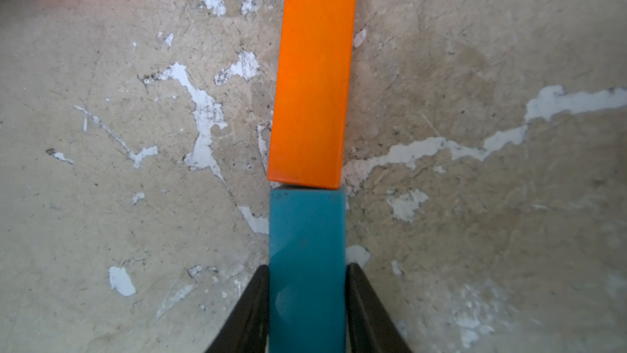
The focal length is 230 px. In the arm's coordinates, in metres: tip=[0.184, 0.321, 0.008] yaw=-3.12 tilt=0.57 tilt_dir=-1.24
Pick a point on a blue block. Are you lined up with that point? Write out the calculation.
Blue block: at (307, 212)
Spot straight below the gripper: (307, 278)
Error right in the picture: about 0.002 m
Error up in the picture: about 0.026 m
Picture right, in the arm's axes = (cos(yaw), sin(yaw)) = (cos(-3.12), sin(-3.12)) = (-1.000, -0.022)
Picture up, in the arm's axes = (-sin(yaw), cos(yaw)) = (0.022, -1.000)
Move = error right * picture right + error up * picture up = 0.002 * (-1.000, -0.022) + 0.026 * (0.022, -1.000) = (-0.001, -0.026) m
Target = tip + move = (0.184, 0.321) + (-0.001, -0.026) = (0.183, 0.295) m
Length of the move = sqrt((-0.001)^2 + (-0.026)^2) = 0.026 m
Lined up (within 0.02 m)? 0.026 >= 0.02, so no
